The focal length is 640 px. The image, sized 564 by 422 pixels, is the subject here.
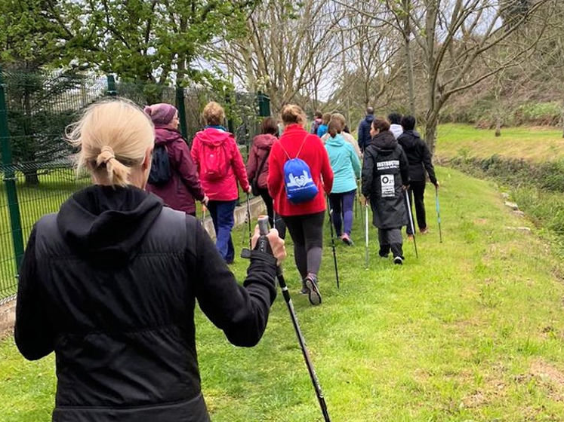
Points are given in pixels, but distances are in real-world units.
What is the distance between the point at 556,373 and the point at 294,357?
2.14 m

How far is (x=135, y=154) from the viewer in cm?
214

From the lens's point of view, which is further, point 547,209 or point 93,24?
point 547,209

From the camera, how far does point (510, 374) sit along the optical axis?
513cm

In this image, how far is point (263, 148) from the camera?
863cm

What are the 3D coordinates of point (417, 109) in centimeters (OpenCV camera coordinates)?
(684, -511, 3241)

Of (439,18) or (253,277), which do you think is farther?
(439,18)

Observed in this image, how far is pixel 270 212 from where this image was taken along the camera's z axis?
31.3 feet

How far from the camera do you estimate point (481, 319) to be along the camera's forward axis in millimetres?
6485

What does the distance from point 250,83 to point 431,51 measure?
5948mm

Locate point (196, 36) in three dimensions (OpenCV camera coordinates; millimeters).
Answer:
(-1537, -3150, 11609)

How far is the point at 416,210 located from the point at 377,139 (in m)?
2.64

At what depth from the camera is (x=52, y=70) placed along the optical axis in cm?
1150

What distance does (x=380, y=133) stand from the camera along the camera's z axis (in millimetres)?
8852

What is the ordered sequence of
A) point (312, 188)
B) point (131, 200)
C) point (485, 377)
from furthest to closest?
point (312, 188)
point (485, 377)
point (131, 200)

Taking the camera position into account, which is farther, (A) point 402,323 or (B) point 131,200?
(A) point 402,323

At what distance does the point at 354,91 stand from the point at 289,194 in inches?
972

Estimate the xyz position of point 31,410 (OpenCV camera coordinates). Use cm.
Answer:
(-180, 143, 462)

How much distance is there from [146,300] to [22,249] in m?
5.21

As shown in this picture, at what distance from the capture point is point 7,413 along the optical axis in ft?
15.0

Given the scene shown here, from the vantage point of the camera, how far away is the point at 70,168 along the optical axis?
288 inches

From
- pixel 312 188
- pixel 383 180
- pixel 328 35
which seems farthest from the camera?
pixel 328 35

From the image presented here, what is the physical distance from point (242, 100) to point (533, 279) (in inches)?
295
